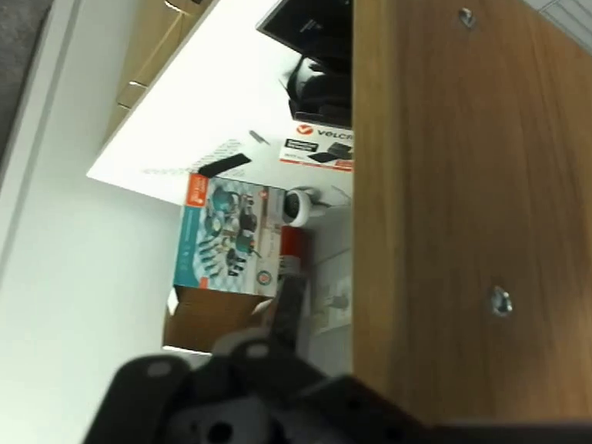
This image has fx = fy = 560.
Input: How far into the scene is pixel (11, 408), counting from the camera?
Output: Pixel (11, 408) sits about 1.22 m away.
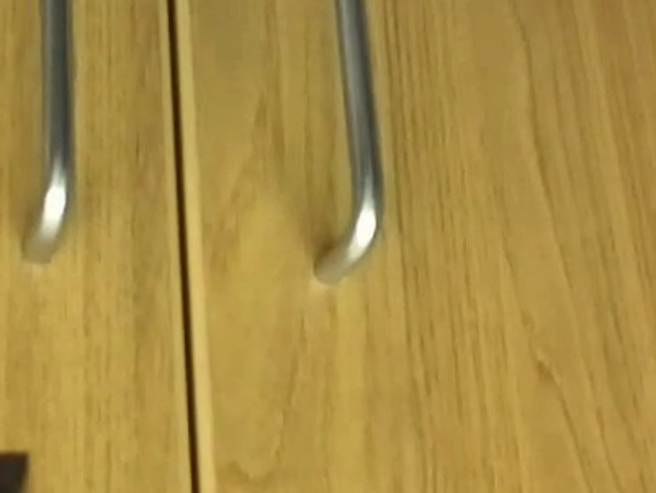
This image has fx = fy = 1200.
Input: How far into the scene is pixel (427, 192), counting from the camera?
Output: Pixel (427, 192) sits about 0.35 m away.
